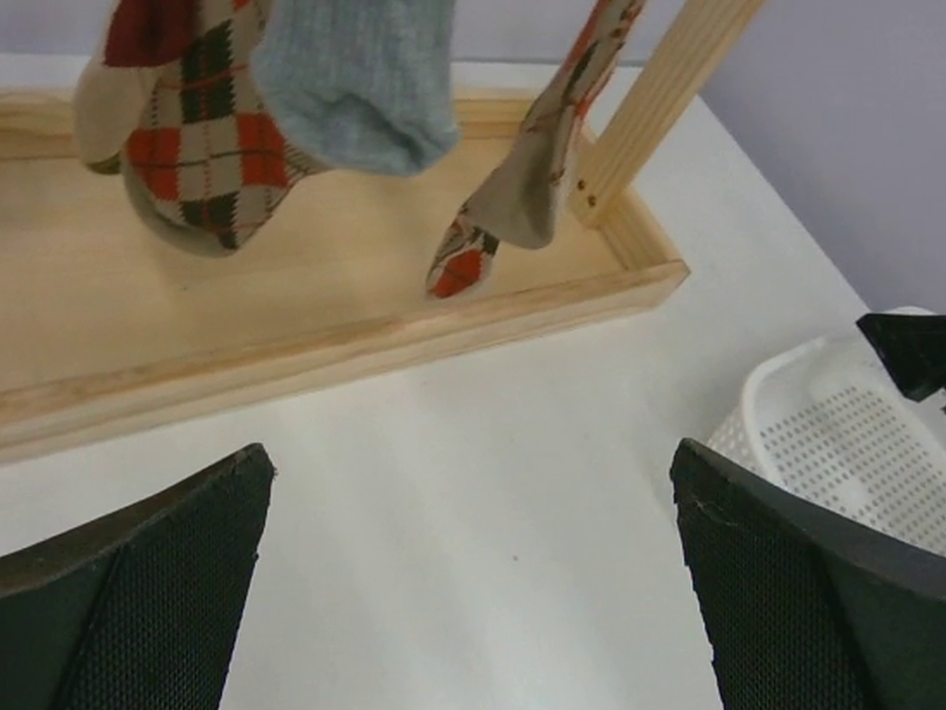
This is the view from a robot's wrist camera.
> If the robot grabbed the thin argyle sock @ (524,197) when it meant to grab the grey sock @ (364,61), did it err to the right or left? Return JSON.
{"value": "right"}
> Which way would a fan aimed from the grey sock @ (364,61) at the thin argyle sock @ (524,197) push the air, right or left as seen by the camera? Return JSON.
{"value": "right"}
